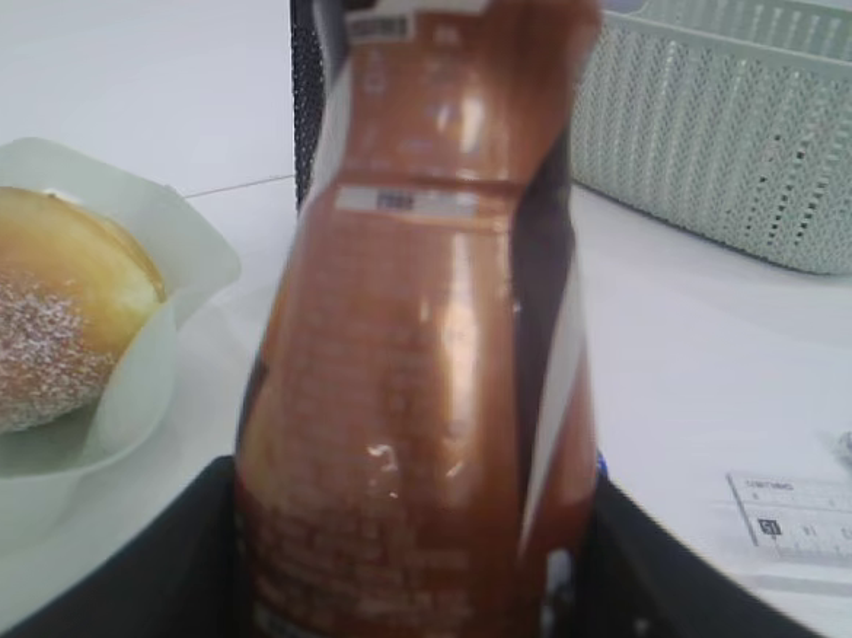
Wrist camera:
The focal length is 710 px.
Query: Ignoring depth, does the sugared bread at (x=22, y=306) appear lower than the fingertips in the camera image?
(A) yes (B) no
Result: B
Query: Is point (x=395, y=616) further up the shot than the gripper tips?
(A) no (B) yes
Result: A
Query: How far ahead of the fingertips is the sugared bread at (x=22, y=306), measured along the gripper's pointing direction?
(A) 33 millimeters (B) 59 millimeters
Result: B
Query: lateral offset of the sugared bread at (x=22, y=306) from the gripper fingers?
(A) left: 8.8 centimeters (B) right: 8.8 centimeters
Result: A
